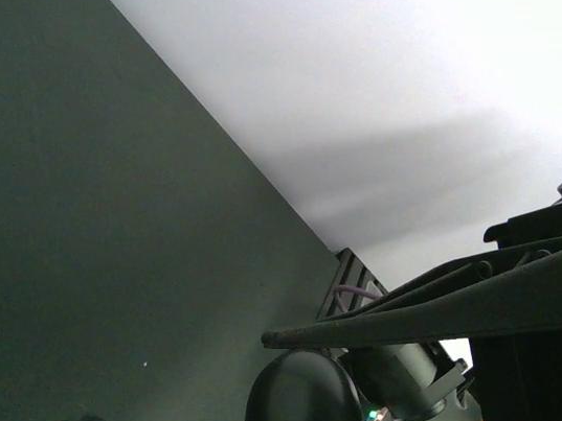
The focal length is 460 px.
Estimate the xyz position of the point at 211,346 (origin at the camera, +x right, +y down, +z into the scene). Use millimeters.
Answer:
(-62, 124, 422)

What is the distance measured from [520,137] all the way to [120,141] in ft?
1.66

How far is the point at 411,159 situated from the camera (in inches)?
25.52

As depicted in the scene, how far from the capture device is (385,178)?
2.196ft

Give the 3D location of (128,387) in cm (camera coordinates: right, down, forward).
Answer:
(-11.2, 13.0, 34.2)

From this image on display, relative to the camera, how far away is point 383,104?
2.079 feet

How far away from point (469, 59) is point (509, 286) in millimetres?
557

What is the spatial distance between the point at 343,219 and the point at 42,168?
0.44m

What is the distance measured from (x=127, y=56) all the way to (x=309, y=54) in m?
0.25

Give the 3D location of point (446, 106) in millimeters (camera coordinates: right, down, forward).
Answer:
(227, -144, 609)

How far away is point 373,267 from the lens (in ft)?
2.39

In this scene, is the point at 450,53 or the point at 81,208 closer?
the point at 81,208

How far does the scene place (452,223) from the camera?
0.67 m

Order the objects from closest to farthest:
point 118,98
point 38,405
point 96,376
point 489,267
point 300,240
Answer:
point 489,267 < point 38,405 < point 96,376 < point 118,98 < point 300,240

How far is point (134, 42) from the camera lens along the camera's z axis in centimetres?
65.2

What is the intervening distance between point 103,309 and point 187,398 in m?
0.10

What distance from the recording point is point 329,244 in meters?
0.73

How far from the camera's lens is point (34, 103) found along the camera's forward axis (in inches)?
17.49

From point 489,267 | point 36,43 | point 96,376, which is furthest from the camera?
point 36,43

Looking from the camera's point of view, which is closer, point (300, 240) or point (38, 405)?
point (38, 405)

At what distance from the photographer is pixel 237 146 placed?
689 mm

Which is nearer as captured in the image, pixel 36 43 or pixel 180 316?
pixel 180 316

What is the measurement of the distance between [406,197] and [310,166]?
0.501 feet
